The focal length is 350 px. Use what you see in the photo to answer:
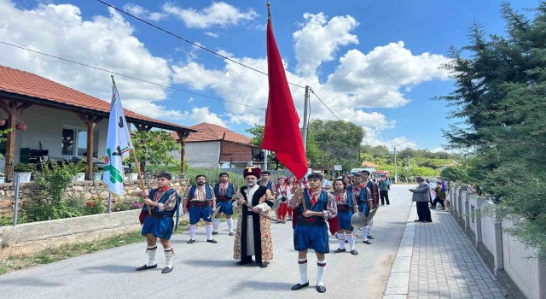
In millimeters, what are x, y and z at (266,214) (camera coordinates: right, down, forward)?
(-120, 1225, 6648)

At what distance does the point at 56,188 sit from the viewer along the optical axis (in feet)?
29.6

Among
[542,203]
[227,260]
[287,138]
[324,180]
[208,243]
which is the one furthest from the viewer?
[324,180]

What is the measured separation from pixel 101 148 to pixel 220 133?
22.3m

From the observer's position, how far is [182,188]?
1523 cm

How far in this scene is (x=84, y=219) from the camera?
8578mm

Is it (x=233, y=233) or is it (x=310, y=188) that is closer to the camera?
(x=310, y=188)

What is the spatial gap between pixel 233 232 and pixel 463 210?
281 inches

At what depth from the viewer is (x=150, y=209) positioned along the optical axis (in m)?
6.15

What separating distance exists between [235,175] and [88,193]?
32.2ft

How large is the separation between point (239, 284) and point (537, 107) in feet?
15.5

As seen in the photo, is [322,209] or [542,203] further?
[322,209]

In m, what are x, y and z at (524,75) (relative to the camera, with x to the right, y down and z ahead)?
(6.24, -1.83, 8.79)

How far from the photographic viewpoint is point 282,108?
4.79 meters

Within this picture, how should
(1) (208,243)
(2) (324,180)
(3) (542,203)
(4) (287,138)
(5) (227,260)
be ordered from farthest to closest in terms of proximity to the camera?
(2) (324,180)
(1) (208,243)
(5) (227,260)
(4) (287,138)
(3) (542,203)

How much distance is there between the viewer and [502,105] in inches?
269

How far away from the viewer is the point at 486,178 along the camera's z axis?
5520 mm

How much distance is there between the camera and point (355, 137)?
60.4 m

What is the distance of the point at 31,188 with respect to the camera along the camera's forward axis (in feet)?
29.1

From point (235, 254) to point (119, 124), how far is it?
320 centimetres

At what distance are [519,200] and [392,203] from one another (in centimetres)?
1843

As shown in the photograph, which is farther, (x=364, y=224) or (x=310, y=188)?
(x=364, y=224)

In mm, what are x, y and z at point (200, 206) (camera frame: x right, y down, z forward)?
(-1891, 1488, 9289)
